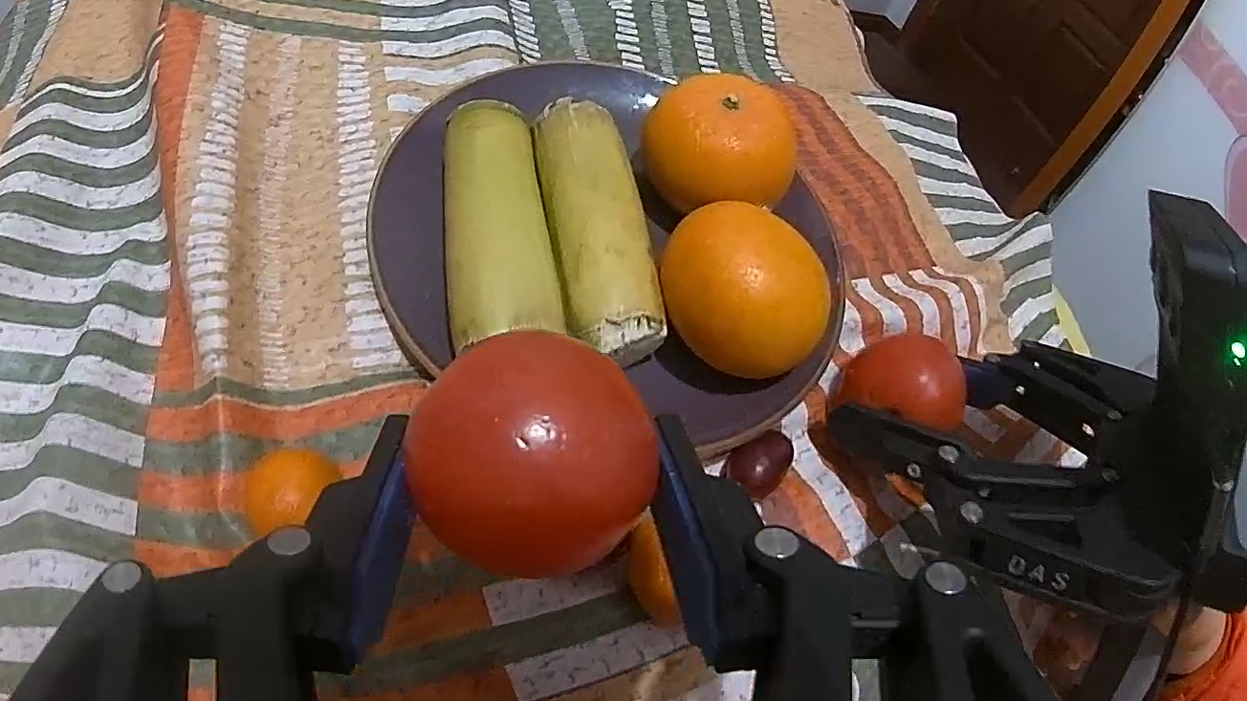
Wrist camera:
The striped patchwork quilt located at (55,257) sits 18.9 centimetres from the camera.
Given the plate located at (407,247) and the tomato located at (532,451), the farther one from the lens is the plate.
The real-world width of the tomato located at (532,451) is close to 4.4 centimetres.
